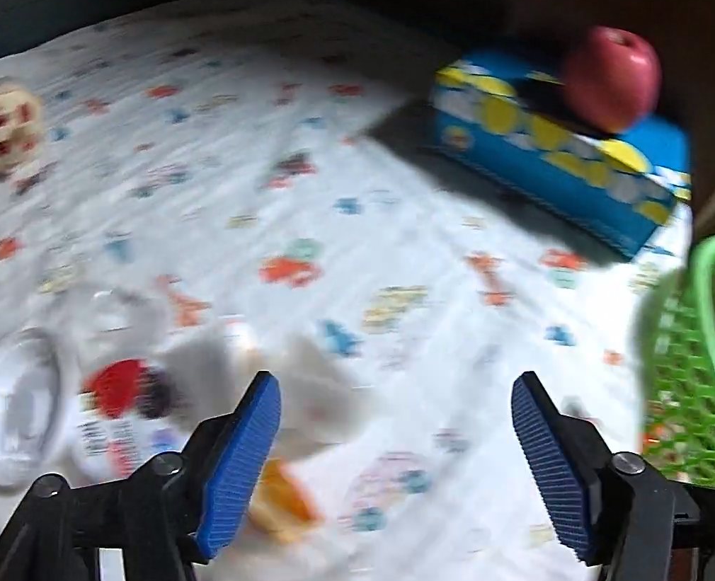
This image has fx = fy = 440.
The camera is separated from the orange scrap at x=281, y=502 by 0.186 m.
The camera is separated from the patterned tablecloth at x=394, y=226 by 0.326 m.
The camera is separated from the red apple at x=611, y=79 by 0.250 m.
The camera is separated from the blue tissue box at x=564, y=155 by 0.299 m.
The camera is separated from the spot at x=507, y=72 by 0.336 m.
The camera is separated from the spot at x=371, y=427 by 0.235 m.
